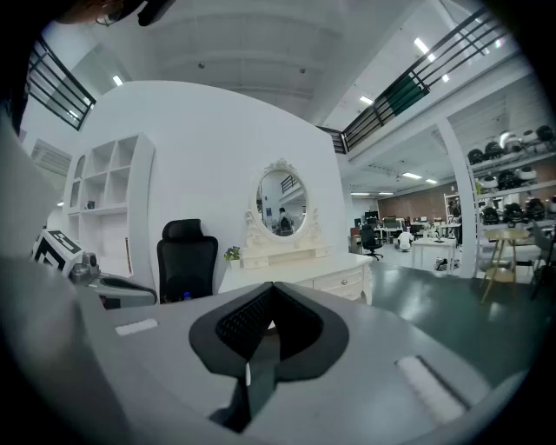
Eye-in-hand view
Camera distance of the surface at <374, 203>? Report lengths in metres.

Depth: 5.338 m.

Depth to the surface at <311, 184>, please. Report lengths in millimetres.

1164 mm.

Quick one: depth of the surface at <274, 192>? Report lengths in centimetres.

It's roughly 109.9 cm from the lens.

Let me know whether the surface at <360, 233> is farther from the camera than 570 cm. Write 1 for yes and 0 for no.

0

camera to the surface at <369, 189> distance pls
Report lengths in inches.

The depth is 184.6 in.

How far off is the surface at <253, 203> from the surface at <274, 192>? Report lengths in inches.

Approximately 8.8 in.

